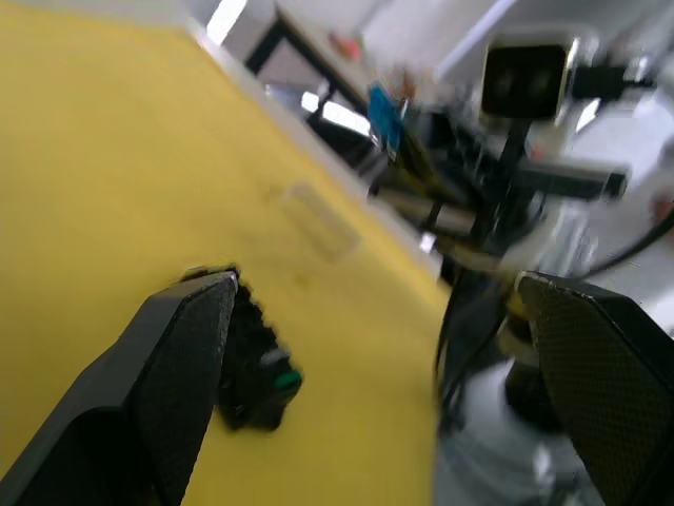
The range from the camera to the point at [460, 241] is 22.8 cm.
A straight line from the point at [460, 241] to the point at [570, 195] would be 5.9 cm long.
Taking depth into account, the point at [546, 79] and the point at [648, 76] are 4.8 cm apart.
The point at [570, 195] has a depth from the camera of 20.8 cm.
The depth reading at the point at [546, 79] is 20.3 cm.
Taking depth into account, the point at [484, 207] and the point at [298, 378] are 13.8 cm apart.
